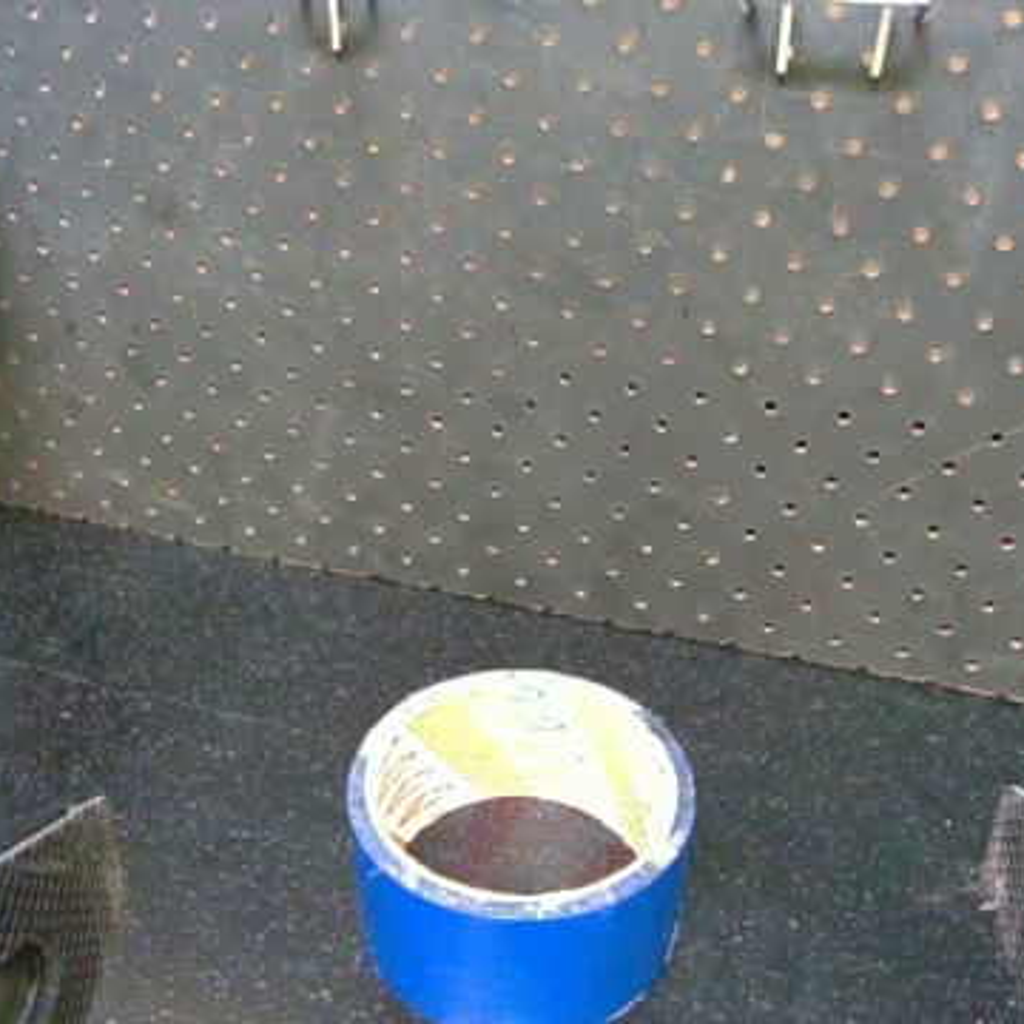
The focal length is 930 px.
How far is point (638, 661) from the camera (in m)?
0.375
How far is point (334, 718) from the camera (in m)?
0.339
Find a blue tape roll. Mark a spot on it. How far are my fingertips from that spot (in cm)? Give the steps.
Where the fingertips would meet: at (558, 807), depth ≈ 9.9 cm
Blue tape roll: at (482, 954), depth ≈ 22.3 cm
Ahead = object depth − fingertip depth = 22.3 − 9.9 = 12.4 cm
Right of the fingertips ≈ -1.8 cm
Down from the fingertips ≈ 7.4 cm
Distance = √(ahead² + right² + down²) = √(12.4² + (-1.8)² + 7.4²) = 14.6 cm
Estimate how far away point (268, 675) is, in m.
0.358
